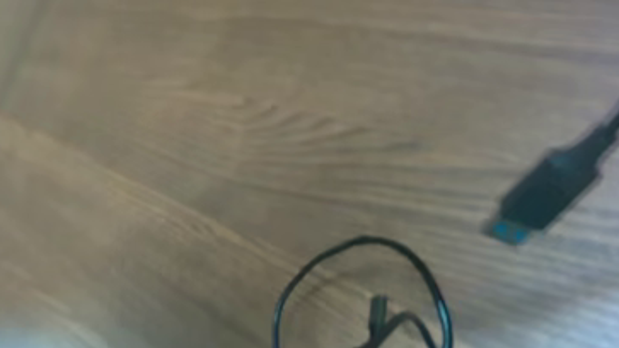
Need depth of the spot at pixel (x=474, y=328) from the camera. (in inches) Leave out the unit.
15.1

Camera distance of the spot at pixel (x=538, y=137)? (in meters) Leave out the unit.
0.409

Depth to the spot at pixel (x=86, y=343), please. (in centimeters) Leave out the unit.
54.3

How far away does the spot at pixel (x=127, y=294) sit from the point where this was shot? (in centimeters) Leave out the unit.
53.8

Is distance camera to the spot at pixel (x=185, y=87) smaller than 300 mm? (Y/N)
N.

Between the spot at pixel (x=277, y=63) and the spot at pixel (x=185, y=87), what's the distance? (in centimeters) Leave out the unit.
11.7

